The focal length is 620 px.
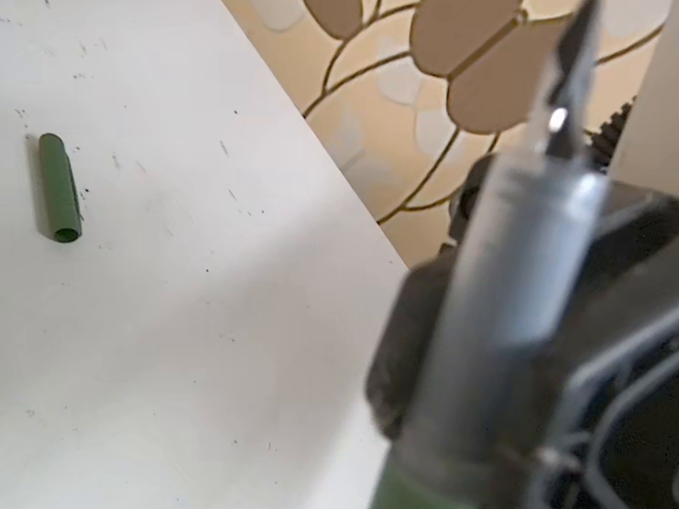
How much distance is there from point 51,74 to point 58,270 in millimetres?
131

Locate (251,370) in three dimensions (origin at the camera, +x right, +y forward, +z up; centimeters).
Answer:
(-5.3, 36.7, -6.8)

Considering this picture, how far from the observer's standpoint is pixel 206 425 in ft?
1.039

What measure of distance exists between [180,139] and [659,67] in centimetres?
36.3

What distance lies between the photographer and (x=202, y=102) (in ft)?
1.615

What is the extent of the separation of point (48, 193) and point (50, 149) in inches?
1.02

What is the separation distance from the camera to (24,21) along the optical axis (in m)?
0.377

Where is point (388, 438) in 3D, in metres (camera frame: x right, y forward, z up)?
(0.005, 0.062, -0.018)

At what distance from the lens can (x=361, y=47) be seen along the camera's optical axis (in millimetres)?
666

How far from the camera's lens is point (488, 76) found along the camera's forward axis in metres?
0.640

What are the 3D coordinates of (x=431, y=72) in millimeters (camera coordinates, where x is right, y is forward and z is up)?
(94, 654, 168)

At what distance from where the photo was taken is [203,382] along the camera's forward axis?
332 mm

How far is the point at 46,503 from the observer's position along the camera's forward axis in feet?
0.758

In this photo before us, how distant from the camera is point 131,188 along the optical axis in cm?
37.2

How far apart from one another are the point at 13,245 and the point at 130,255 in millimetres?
66

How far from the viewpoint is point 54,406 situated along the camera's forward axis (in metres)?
0.256
